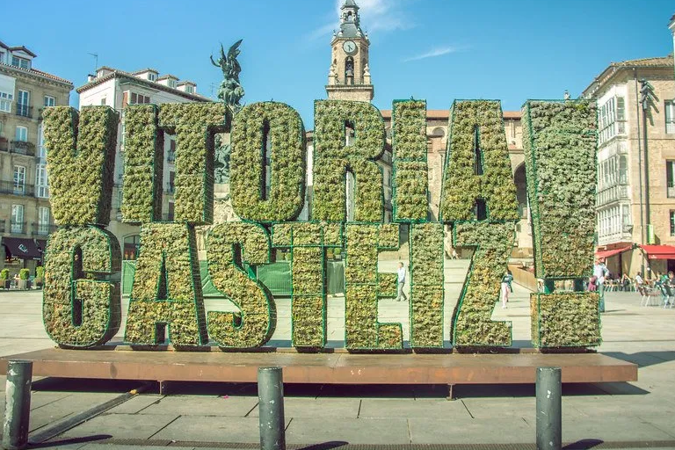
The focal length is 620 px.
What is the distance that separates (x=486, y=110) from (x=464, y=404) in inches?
183

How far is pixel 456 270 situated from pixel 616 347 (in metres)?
28.7

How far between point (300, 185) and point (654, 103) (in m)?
40.2

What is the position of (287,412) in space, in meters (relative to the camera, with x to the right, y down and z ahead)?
(-0.65, 2.46, 8.18)

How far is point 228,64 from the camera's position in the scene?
31.7m

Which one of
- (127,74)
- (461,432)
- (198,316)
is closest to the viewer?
(461,432)

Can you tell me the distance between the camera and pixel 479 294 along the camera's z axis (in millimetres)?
9605

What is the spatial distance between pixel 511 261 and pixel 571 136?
4410cm

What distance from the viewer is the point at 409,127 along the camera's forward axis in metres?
10.1

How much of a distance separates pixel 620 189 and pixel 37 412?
139 feet

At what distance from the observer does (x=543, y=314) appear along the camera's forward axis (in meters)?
9.72

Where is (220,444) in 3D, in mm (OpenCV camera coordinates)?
(-1261, 2355, 6695)

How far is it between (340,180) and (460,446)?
484cm

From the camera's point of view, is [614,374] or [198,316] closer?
[614,374]

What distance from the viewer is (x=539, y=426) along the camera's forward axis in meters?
6.02

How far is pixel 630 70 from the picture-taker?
4307cm

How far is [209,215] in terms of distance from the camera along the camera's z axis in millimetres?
10277

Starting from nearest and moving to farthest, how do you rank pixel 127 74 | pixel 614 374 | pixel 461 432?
pixel 461 432
pixel 614 374
pixel 127 74

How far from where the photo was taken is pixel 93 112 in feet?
34.6

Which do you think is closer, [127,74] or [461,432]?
[461,432]

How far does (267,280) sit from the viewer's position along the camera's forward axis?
26.5 meters

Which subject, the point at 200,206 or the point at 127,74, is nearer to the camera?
the point at 200,206

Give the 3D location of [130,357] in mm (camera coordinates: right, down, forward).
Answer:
(-3181, 2031, 9555)
